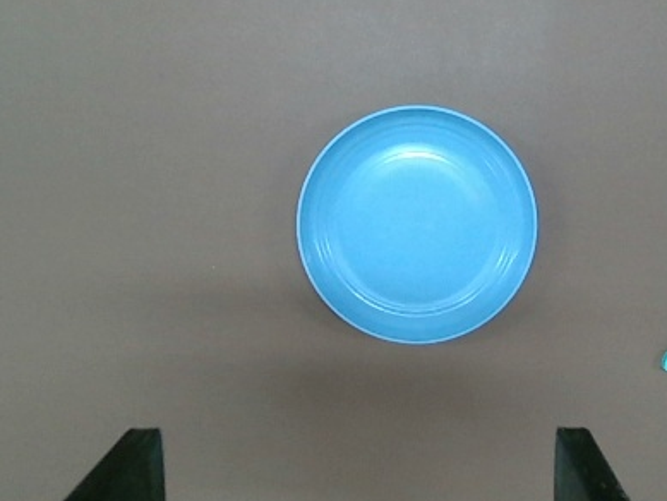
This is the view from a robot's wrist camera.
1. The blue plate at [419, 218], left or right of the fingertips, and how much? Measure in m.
0.023 m right
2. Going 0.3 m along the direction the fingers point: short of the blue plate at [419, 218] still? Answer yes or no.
yes
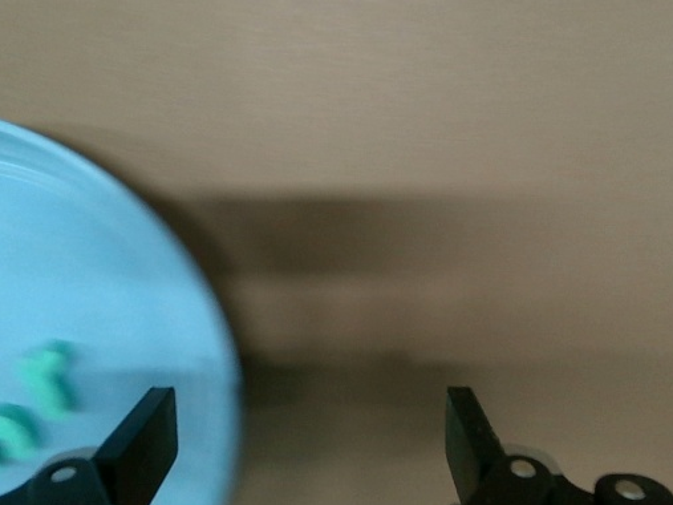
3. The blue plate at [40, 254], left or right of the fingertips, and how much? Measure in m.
0.096 m left
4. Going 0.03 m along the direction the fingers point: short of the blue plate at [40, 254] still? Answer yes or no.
no
